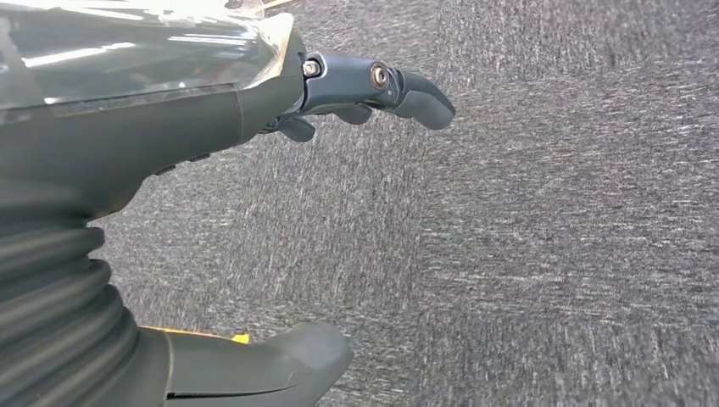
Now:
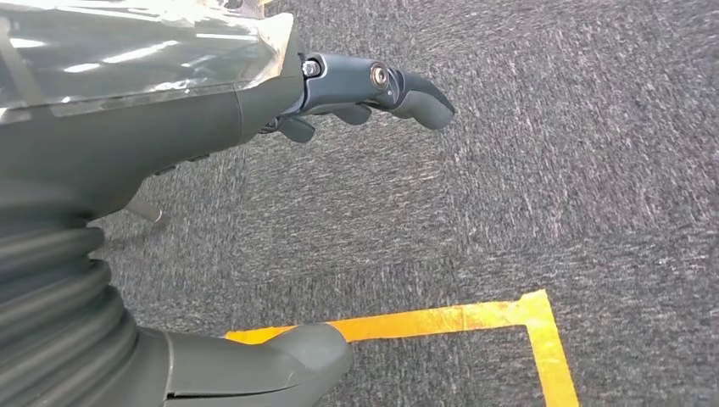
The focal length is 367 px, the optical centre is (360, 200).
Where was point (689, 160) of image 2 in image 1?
out of view
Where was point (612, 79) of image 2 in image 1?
out of view
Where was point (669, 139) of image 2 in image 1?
out of view
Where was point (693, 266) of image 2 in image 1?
out of view
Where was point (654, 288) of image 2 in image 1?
out of view
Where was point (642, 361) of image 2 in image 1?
out of view
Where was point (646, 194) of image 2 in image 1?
out of view
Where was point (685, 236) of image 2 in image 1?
out of view
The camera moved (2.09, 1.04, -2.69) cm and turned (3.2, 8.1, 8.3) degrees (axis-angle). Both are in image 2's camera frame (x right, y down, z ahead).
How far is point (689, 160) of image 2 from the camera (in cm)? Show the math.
Same point in image 1: out of view, so can't triangulate
Depth ≈ 38.3 cm
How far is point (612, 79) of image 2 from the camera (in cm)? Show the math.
Same point in image 1: out of view, so can't triangulate
Depth ≈ 44.6 cm
